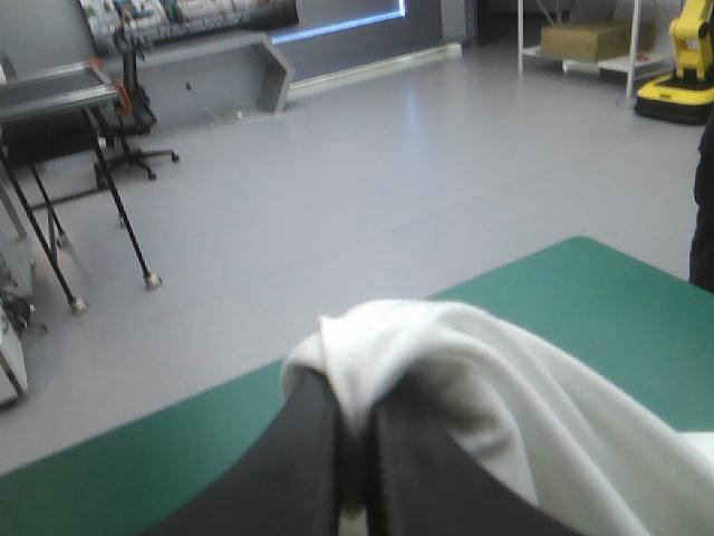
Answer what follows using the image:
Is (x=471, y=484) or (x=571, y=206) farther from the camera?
(x=571, y=206)

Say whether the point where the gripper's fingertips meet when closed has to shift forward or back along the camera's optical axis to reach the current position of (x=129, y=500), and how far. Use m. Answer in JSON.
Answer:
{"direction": "forward", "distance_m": 0.582}

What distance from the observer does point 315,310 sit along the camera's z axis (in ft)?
7.933

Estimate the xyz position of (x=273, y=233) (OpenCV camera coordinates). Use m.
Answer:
(-0.451, -0.037, 3.157)

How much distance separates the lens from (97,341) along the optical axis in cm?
246.8

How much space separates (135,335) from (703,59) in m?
4.161

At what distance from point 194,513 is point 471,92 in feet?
18.110

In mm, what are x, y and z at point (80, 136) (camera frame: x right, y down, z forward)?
(-1234, -472, 2531)

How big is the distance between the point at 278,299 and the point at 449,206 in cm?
119.7

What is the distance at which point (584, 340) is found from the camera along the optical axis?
2.761 feet

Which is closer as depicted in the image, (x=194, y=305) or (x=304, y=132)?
(x=194, y=305)

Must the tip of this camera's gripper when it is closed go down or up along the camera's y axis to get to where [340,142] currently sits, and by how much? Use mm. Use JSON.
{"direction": "up", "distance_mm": 827}

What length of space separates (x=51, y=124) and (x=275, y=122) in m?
2.839

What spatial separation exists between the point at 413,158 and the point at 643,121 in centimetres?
165.4

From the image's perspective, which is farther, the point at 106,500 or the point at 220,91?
the point at 220,91

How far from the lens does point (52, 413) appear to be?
82.09 inches

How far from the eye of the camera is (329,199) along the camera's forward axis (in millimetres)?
3483

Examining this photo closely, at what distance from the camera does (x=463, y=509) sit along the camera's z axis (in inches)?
2.47

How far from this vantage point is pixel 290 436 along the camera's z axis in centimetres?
8.1

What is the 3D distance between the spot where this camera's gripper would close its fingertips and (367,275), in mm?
2503

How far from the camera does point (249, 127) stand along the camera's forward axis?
520.6cm

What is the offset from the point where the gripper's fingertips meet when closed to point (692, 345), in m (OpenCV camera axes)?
(0.485, 0.119, 0.679)

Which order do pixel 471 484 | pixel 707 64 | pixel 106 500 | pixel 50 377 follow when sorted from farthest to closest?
pixel 707 64 → pixel 50 377 → pixel 106 500 → pixel 471 484

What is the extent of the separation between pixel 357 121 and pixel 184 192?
173.8 cm

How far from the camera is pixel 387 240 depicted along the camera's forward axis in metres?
2.893

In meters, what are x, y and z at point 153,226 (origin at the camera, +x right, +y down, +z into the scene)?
(-1.259, -0.091, 3.503)

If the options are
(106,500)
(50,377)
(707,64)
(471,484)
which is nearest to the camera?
(471,484)
